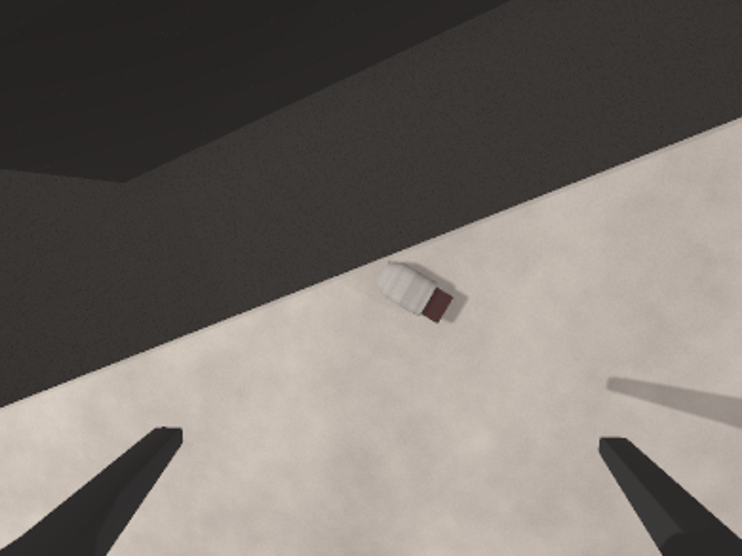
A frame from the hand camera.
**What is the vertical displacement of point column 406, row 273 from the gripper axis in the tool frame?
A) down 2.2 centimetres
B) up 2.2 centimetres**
B

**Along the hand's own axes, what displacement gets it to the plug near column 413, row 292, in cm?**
Right 0.9 centimetres / up 1.3 centimetres / forward 11.4 centimetres

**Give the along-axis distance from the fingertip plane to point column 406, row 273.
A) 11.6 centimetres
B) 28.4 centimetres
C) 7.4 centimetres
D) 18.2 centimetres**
A

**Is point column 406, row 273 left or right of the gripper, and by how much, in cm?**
Right 0.6 centimetres

